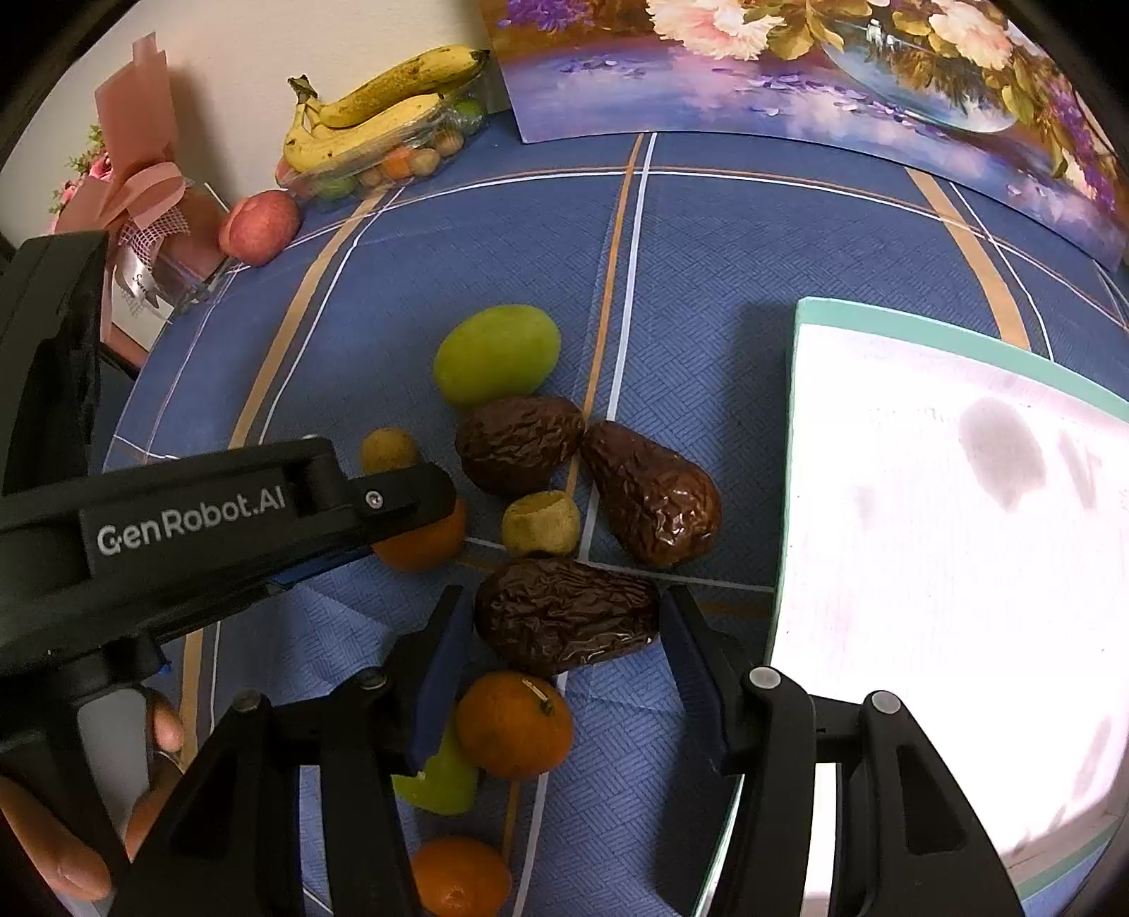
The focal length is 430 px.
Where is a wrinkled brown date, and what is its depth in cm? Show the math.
Location: (511, 444)
Endpoints: (455, 446), (578, 446)
Size in pixels = 578 - 455 = 123 px
True size ~ 4.2 cm
Distance = focal length * true size / size in pixels = 430 * 4.2 / 123 = 14.7 cm
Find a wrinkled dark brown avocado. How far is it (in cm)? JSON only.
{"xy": [550, 616], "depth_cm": 11.7}
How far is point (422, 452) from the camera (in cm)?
17.7
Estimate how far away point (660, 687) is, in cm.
12.6
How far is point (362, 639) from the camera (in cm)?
15.6
